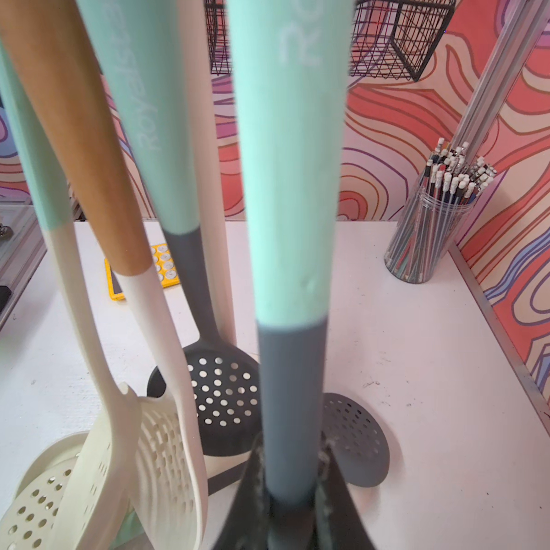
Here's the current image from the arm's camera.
the dark slotted utensil at (352, 430) offset from gripper (L/R): 6.8 centimetres to the right.
L/R offset from the gripper to the wood-ended handle at (41, 29): 6.1 centimetres to the left.
required vertical TCP shift to the wood-ended handle at (41, 29), wrist frame: 10.4 centimetres up.
approach-axis distance from the gripper tips to the wood-ended handle at (41, 29): 3.0 centimetres.
forward gap from fingertips along the approach axis to the dark slotted utensil at (352, 430): 16.2 centimetres.
